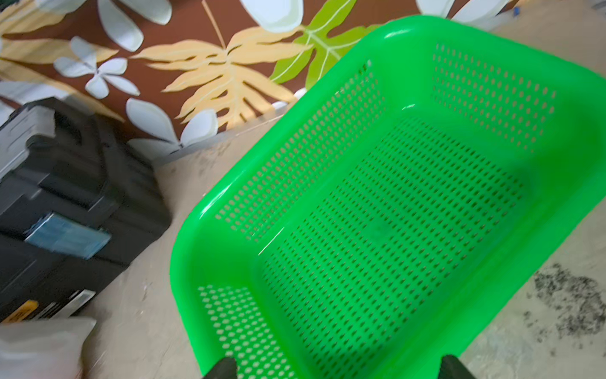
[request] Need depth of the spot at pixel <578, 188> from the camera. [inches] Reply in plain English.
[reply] I'd estimate 6.8 inches.
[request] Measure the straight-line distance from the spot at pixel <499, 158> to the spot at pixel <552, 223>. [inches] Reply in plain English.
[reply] roughly 5.6 inches
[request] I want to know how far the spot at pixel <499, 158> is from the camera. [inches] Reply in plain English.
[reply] 11.5 inches or so.
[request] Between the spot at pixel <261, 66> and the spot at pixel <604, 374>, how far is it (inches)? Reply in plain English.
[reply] Roughly 20.4 inches.
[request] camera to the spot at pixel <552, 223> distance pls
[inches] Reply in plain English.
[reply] Approximately 6.6 inches.
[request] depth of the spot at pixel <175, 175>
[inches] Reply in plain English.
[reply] About 21.7 inches.
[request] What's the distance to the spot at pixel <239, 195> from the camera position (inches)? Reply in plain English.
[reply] I'd say 13.2 inches.
